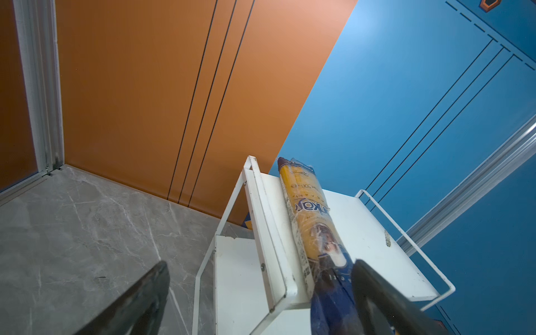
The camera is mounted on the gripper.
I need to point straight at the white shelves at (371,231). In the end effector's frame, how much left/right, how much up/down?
20.2cm to the right / 17.3cm down.
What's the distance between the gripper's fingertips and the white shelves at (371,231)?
33.0cm.
